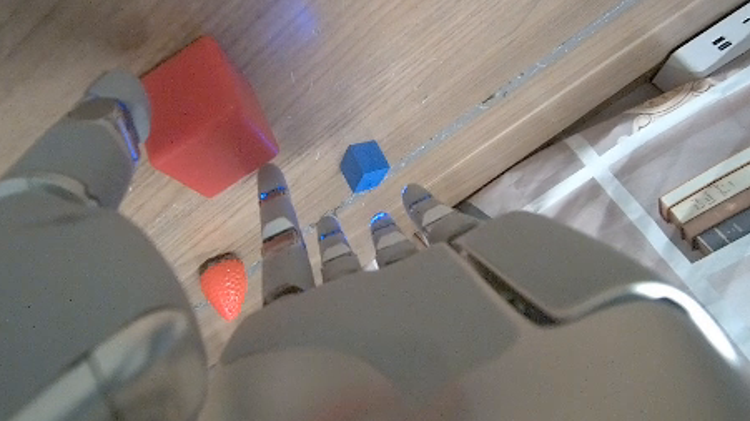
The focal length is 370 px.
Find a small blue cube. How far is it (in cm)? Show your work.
Pixel: (366, 167)
Edges: (343, 176), (383, 156)
Span in the image = sqrt((383 - 343)^2 + (176 - 156)^2) = 45 px
Physical span: about 3.4 cm
Distance = focal length * physical span / span in the image = 370 * 3.4 / 45 = 28.0 cm
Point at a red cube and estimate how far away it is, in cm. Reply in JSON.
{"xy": [205, 118], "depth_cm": 14.0}
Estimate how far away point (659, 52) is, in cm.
44.2
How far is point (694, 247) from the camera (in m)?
0.42
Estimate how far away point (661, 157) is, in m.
0.45
